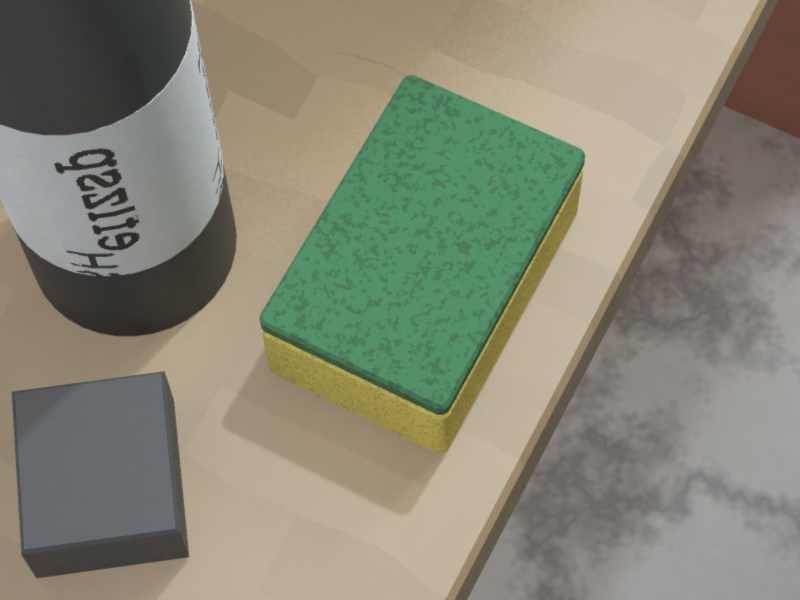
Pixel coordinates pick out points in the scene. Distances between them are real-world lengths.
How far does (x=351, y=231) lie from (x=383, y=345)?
3.5cm

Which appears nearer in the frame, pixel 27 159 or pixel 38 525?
pixel 27 159

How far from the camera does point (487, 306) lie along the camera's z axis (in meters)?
0.517

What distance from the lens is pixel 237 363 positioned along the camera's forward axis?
0.550 m

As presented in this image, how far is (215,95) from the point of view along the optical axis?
1.925 ft

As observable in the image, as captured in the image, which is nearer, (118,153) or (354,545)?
(118,153)

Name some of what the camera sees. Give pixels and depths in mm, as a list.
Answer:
- sponge (423, 262): 523 mm

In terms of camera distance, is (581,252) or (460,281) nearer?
(460,281)

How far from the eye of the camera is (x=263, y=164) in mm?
577

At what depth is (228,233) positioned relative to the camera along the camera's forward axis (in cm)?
54.9

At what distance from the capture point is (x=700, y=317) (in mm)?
1506

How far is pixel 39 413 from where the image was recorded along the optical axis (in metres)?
0.519

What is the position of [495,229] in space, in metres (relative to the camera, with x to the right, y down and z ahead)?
(0.026, -0.019, 0.527)

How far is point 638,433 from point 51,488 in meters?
0.995

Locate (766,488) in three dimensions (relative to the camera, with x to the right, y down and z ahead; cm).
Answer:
(27.2, 14.0, 144.7)

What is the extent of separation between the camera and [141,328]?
21.64 inches

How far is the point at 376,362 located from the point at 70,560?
96 mm

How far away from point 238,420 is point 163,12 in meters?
0.146
